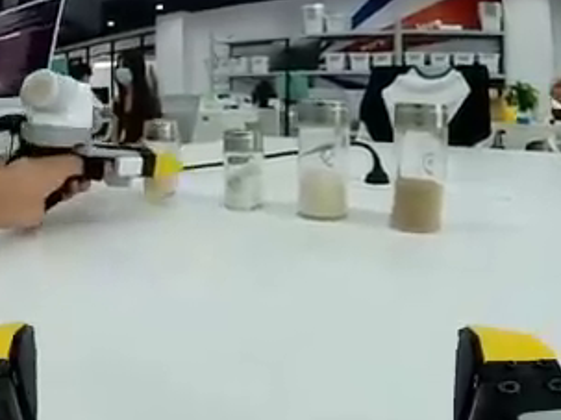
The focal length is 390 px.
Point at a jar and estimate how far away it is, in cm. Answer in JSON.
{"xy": [321, 119], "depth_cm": 37.5}
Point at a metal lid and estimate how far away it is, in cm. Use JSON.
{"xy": [411, 115], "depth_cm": 33.0}
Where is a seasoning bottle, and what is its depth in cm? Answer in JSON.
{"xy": [243, 143], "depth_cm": 42.1}
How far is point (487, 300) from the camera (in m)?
0.204
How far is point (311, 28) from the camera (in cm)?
515.8
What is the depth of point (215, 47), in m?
5.702
